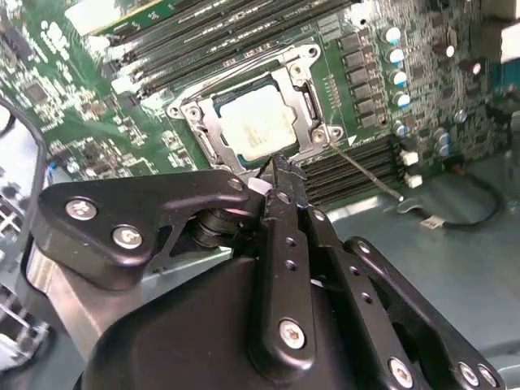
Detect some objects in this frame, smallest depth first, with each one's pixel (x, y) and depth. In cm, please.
1. green motherboard: [114, 88]; 18.2 cm
2. black cable: [38, 181]; 19.7 cm

